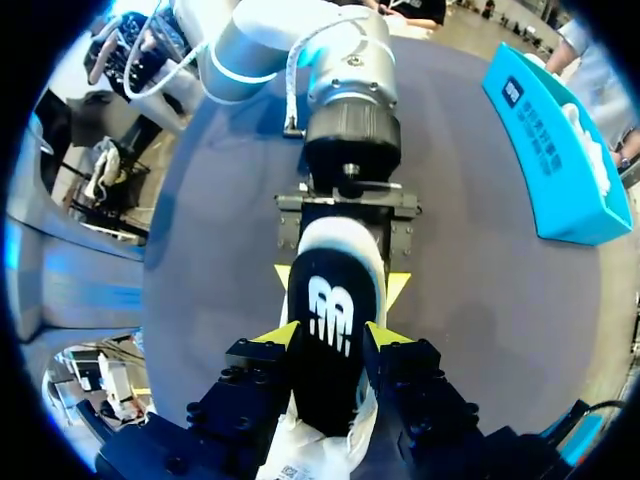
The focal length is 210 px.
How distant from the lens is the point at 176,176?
28.2cm

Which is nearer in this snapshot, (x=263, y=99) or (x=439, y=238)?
(x=439, y=238)

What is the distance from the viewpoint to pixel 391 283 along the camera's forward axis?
0.586 feet

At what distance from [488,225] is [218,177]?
15.18 inches

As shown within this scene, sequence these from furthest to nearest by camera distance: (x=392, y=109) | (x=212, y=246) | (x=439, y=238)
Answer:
(x=212, y=246) → (x=439, y=238) → (x=392, y=109)

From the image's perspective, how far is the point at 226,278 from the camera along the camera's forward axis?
0.235 m

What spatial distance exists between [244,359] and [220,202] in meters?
0.245

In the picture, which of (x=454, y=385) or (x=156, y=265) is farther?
(x=156, y=265)

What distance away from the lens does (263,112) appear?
29.1 cm

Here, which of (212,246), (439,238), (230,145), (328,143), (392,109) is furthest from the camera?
(230,145)

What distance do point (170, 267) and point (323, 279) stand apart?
0.272 m

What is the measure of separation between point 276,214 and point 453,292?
0.229 m

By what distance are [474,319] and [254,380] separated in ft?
0.794

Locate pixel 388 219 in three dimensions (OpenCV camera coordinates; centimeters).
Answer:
(5.1, -2.5, 19.0)

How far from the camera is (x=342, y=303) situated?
116mm

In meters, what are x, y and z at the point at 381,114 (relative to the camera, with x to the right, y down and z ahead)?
(0.029, -0.081, 0.110)

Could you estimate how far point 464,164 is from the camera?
0.242m

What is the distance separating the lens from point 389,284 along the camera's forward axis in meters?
0.179

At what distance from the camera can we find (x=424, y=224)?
0.229m

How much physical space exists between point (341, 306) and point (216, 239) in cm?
21.1

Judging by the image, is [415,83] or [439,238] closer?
[439,238]

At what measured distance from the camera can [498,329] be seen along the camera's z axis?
0.629 feet

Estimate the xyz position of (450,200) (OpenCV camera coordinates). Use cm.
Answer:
(14.8, -5.8, 23.3)
